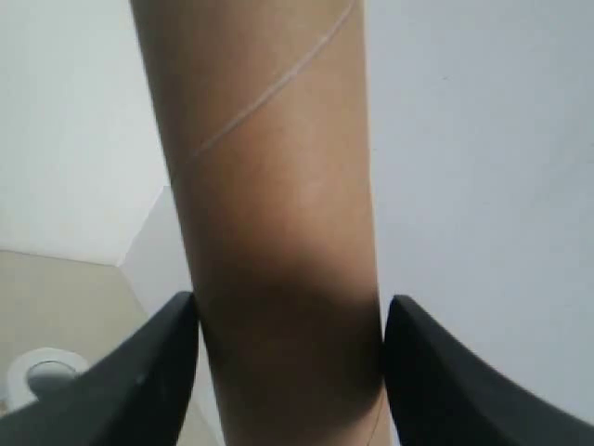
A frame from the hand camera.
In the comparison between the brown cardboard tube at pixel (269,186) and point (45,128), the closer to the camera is the brown cardboard tube at pixel (269,186).
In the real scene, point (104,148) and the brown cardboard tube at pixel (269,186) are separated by 88.4 cm, point to point.
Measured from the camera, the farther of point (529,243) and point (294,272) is point (529,243).
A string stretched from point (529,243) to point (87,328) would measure 75.6 cm.
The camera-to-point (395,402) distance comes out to 10.7 cm.
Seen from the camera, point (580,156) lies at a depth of 52.4 cm.
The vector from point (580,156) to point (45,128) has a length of 82.1 cm.
